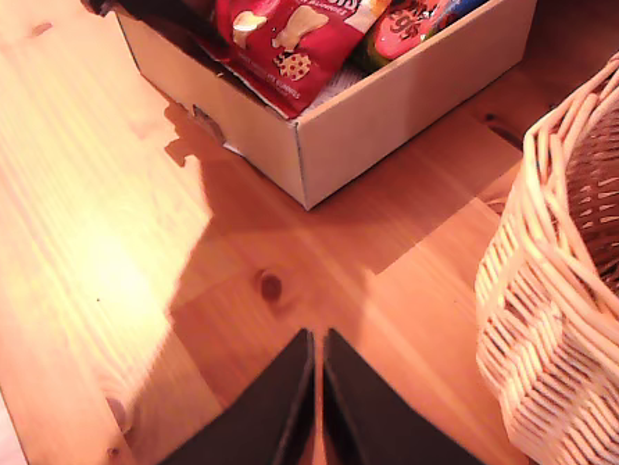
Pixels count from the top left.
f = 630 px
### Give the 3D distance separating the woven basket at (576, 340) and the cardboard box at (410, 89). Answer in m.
0.208 m.

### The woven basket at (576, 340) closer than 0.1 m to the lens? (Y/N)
N.

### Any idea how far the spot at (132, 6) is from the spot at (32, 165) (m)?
0.131 m.

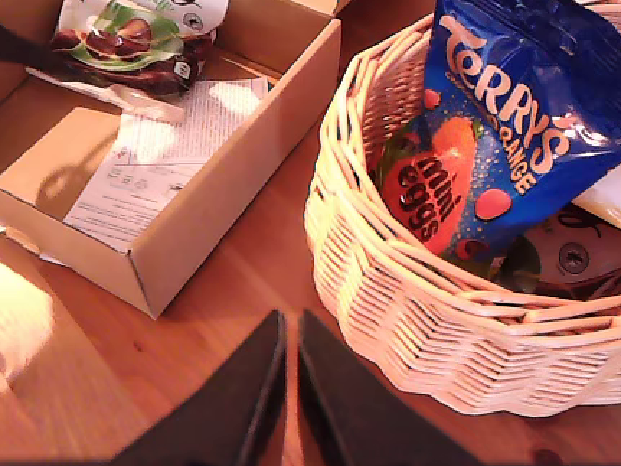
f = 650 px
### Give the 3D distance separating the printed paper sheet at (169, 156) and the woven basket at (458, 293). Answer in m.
0.243 m.

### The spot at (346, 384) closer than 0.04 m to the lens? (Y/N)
N.

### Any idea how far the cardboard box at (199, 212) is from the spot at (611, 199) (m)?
0.193 m.

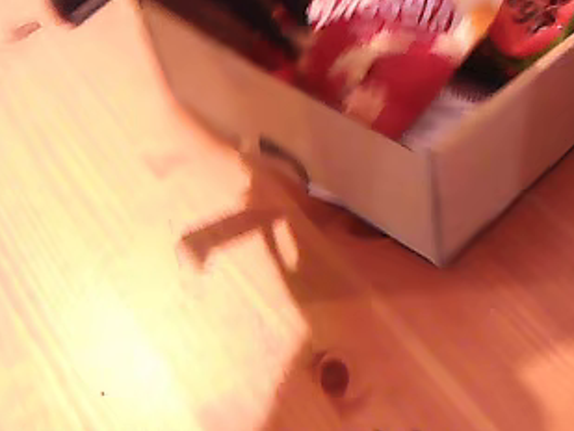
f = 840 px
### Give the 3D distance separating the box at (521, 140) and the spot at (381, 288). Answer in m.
0.090 m.

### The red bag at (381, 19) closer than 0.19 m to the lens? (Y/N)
N.

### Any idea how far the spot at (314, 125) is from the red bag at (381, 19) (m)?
0.068 m.

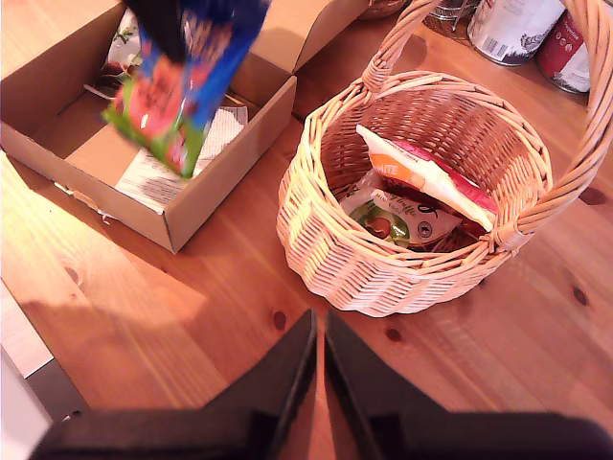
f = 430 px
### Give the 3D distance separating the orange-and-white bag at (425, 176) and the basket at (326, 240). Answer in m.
0.094 m.

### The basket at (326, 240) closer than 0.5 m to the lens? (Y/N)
Y.

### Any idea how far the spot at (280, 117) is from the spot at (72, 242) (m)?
0.229 m.

